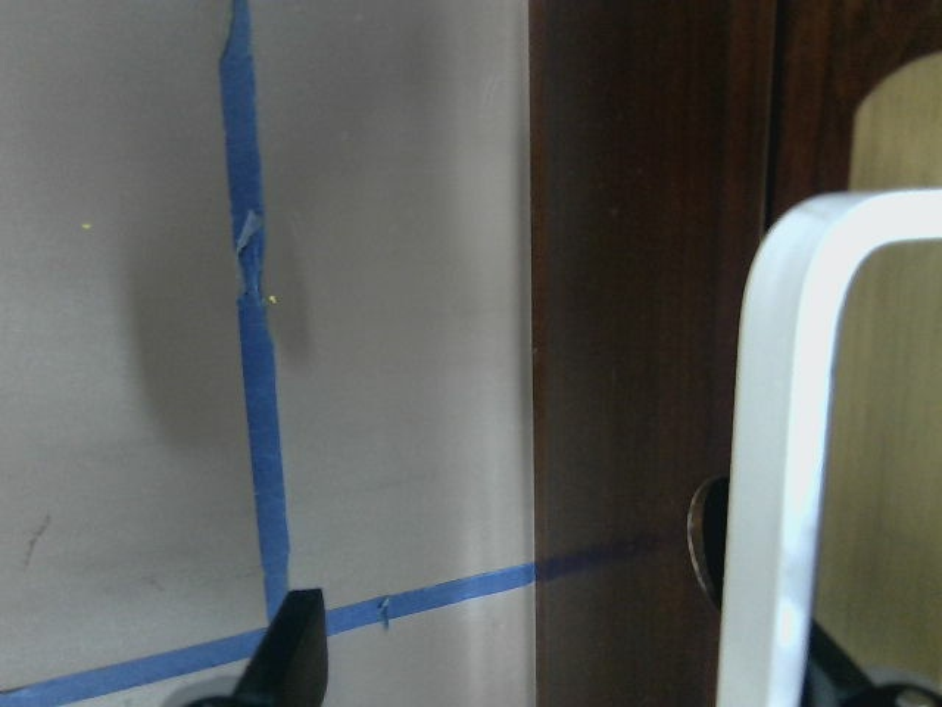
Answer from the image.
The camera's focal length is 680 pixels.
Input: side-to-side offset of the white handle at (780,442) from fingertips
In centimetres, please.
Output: right: 3.6 centimetres
